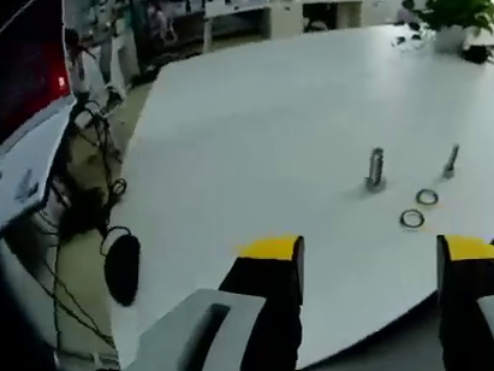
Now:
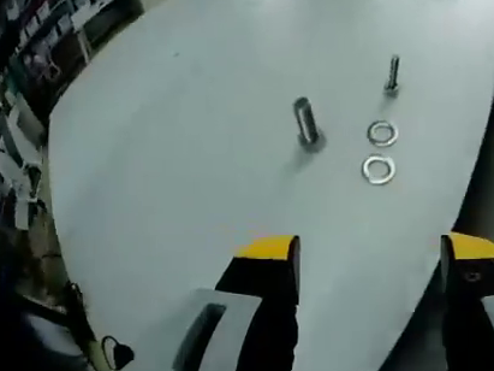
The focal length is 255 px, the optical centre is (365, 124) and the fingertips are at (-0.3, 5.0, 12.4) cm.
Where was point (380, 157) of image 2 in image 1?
[418, 213]
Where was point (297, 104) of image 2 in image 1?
[375, 151]
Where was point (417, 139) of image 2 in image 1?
[454, 210]
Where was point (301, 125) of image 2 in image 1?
[371, 168]
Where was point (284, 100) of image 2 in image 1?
[366, 150]
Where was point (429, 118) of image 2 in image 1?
[469, 200]
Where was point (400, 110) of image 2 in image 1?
[450, 188]
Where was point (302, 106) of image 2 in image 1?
[378, 154]
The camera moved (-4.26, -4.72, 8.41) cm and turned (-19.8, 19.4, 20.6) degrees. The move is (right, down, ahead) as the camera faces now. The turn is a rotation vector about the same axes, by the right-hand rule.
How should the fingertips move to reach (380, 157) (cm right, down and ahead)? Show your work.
Match in image 1: (418, 213)
Lens distortion: too large to triangulate
Depth by eye ≈ 28.4 cm
Right of the camera = (x − centre x) × depth ÷ focal length = (380 − 365) × 28.4 ÷ 255 = 1.7 cm
Down from the camera = (y − centre y) × depth ÷ focal length = (157 − 124) × 28.4 ÷ 255 = 3.7 cm
From the fingertips = (right, down, depth) − fingertips = (1.7, 3.7, 28.4) − (-0.3, 5.0, 12.4) = (2.0, -1.3, 16.0) cm
Between the fingers? no
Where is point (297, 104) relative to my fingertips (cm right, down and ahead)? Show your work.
Match in image 1: (375, 151)
Lens distortion: small
Without the rotation = (375, 151) rotated by (19.8, -19.4, -20.6) degrees = (279, 73)
Disparity in y = 73 − 104 = -31 px
Pixels from centre = 73 − 124 = -51 px
Depth = (focal length × move down − pixels from centre × move ahead) ÷ disparity = (255 × (-4.72) − (-51) × 8.41) ÷ (-31) = (-1203.6 − (-428.91)) ÷ (-31) = -774.69 ÷ (-31) = 25.0 cm
Right of the camera ≈ -6.8 cm
Down from the camera ≈ -2.0 cm
From the fingertips = (right, down, depth) − fingertips = (-6.8, -2.0, 25.0) − (-0.3, 5.0, 12.4) = (-6.5, -7.0, 12.6) cm
Between the fingers? no
